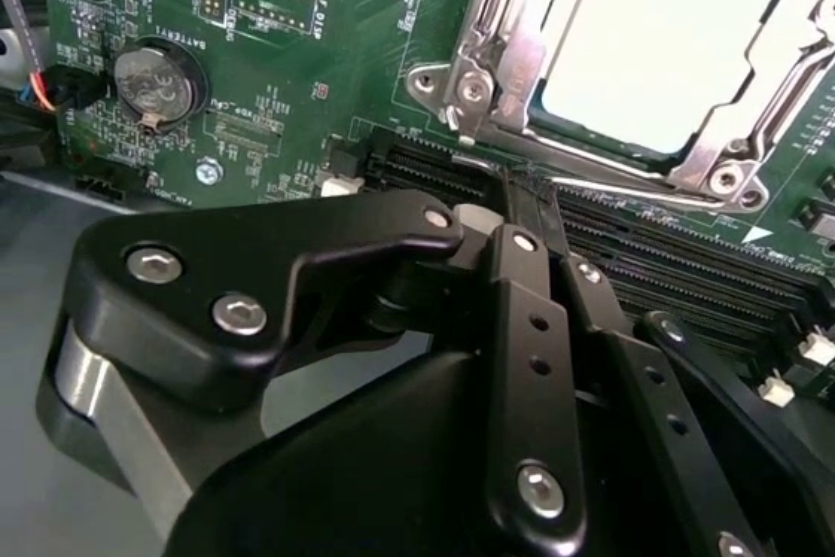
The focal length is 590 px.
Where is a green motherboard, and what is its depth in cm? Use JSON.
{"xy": [299, 61], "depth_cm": 15.1}
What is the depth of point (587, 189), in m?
0.163
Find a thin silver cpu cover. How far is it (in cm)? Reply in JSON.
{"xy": [491, 17], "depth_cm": 13.4}
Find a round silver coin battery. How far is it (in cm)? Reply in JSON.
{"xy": [157, 84], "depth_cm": 15.0}
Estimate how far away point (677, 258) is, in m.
0.174
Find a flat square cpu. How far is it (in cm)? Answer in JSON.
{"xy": [663, 48], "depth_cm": 13.4}
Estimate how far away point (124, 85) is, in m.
0.151
